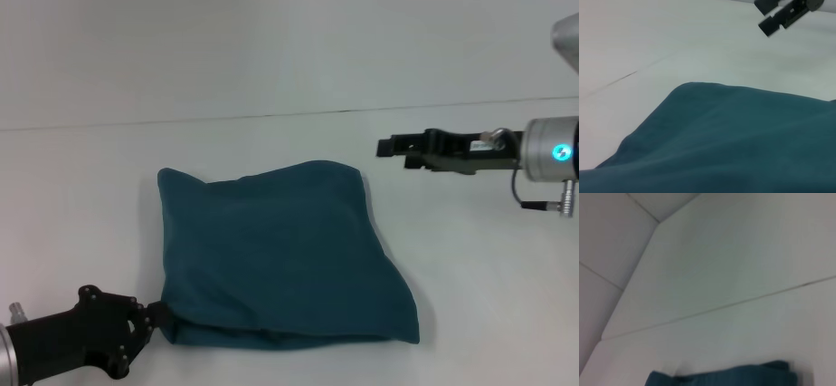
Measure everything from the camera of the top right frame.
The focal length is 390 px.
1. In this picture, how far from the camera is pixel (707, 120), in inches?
16.2
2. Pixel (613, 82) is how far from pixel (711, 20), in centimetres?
32.2
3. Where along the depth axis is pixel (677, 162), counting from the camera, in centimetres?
33.5
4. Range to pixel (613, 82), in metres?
0.518
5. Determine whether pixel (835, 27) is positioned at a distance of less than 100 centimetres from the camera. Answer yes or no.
Yes
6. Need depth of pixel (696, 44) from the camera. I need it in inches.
25.5
